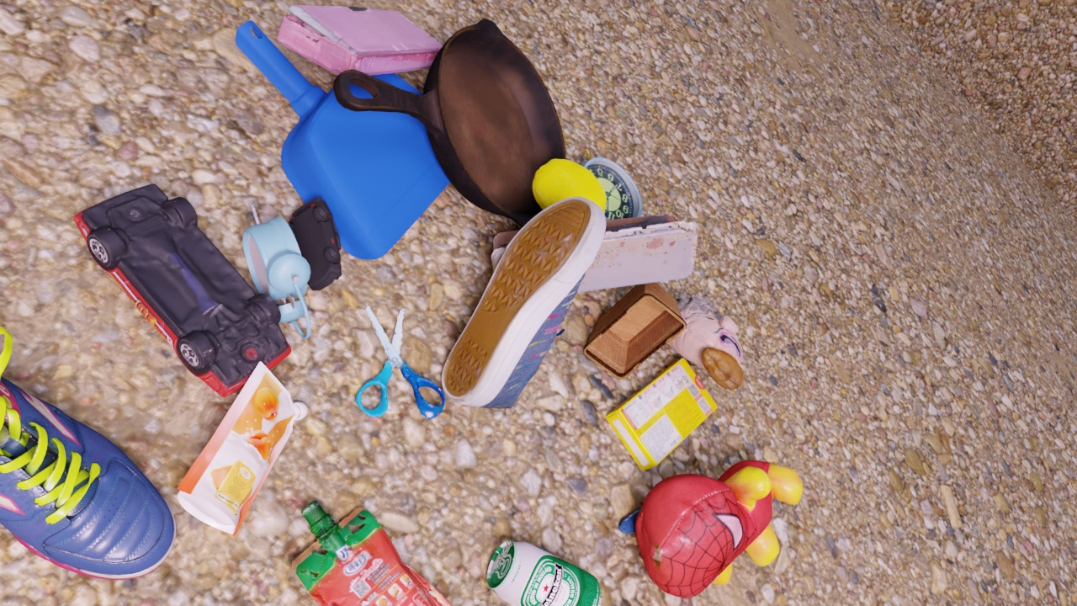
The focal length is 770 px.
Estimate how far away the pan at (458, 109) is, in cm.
84.6
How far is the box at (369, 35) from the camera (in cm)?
84.7
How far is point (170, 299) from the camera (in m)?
0.61
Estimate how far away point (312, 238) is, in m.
0.72
